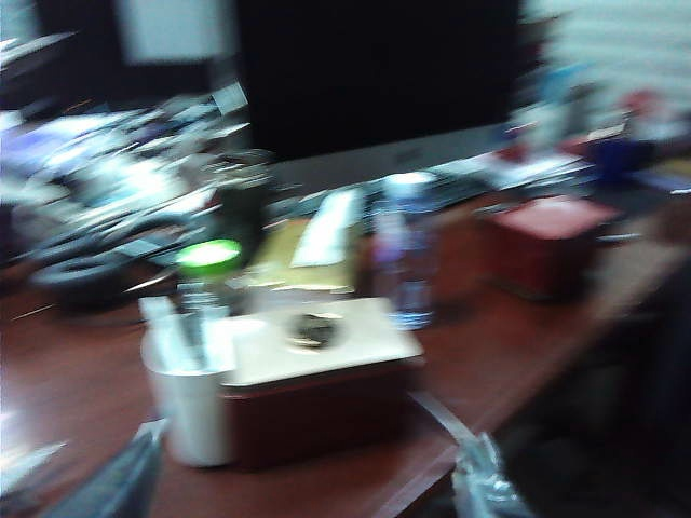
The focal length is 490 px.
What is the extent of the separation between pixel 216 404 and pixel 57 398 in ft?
0.662

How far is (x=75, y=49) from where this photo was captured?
38.89 inches

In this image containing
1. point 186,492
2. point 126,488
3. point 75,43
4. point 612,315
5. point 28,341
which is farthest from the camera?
point 75,43

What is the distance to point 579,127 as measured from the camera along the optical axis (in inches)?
47.14

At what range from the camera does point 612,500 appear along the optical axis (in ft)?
3.828

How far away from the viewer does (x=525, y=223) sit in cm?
62.4

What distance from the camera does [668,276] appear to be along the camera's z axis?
27.71 inches

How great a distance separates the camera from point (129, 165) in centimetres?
89.6

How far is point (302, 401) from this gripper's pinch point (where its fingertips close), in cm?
27.9

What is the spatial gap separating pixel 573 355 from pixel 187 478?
408 millimetres

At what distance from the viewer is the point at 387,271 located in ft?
1.803

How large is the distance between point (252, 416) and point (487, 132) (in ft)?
2.608

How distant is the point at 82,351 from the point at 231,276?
6.82 inches

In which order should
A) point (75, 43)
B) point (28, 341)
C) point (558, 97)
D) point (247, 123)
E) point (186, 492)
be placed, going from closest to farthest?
1. point (186, 492)
2. point (28, 341)
3. point (247, 123)
4. point (75, 43)
5. point (558, 97)

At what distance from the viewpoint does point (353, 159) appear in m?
0.809

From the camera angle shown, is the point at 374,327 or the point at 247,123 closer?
the point at 374,327

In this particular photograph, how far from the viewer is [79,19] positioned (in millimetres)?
971

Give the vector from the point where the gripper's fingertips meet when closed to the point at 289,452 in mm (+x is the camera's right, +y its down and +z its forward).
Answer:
(-41, 113, 289)

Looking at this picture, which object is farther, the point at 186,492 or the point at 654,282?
the point at 654,282

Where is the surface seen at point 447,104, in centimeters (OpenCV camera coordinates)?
(17.1, -28.0, 89.1)

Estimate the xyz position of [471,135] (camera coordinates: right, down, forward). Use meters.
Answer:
(0.231, -0.240, 0.958)

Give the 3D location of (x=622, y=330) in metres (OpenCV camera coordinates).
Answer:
(0.339, 0.091, 0.621)

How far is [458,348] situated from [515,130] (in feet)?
2.162

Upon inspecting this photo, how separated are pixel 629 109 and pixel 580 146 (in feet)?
0.390

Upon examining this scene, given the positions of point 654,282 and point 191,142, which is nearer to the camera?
point 654,282

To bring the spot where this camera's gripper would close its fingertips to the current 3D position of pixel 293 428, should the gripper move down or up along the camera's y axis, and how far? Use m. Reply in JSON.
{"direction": "down", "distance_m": 0.090}

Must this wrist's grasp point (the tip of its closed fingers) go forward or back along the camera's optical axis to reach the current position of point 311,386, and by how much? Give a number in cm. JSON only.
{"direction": "forward", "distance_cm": 26.7}
